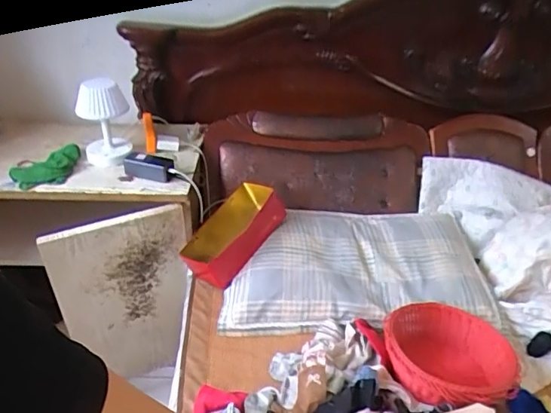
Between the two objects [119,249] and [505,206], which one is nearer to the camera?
[119,249]

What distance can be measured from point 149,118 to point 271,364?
86.2 centimetres

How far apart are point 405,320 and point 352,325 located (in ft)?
0.422

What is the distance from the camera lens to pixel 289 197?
150.8 cm

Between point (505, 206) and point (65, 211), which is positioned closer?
point (65, 211)

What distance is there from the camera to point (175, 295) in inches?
54.83

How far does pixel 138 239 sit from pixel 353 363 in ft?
2.010

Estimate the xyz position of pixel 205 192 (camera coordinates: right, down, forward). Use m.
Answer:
(-0.198, -0.039, 1.401)

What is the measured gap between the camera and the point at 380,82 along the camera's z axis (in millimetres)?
1633

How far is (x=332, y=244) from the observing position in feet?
4.395

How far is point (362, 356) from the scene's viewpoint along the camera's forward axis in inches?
42.67

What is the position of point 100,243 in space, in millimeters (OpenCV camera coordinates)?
(-439, 94, 1247)

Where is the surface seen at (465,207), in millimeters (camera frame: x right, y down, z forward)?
(550, 3, 1436)

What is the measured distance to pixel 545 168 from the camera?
1.573 metres

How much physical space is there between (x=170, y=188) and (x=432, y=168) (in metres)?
0.777

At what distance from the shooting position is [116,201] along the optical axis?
125.5cm

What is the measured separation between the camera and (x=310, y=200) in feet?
4.957

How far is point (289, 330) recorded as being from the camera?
1.188 m

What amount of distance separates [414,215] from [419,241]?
0.491 feet

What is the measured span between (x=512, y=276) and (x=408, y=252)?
10.26 inches
